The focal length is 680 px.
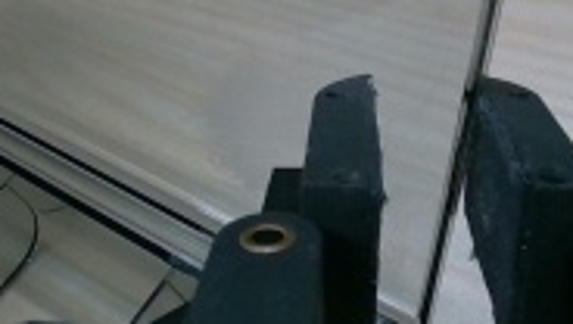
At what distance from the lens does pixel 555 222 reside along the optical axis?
0.074 meters

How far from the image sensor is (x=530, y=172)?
75mm

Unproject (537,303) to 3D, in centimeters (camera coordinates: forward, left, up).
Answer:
(7.7, -2.9, -1.6)

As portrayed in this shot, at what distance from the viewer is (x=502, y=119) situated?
8.8 cm

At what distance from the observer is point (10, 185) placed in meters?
0.218

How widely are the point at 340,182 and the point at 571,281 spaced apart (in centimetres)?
2.9

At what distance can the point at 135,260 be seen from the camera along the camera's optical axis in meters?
0.190

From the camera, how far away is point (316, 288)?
0.067m

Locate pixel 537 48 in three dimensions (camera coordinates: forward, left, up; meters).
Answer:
(0.197, -0.076, 0.034)

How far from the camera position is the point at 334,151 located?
3.30 inches

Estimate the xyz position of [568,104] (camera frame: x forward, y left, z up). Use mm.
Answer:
(183, -80, 16)

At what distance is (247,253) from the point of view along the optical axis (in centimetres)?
7.2

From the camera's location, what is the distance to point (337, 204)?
7.7 centimetres

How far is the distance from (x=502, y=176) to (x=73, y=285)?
14.2 cm
